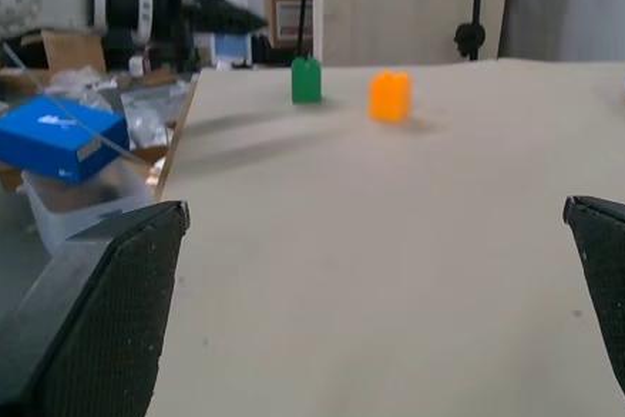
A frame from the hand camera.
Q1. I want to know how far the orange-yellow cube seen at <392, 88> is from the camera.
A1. ~21.1 inches

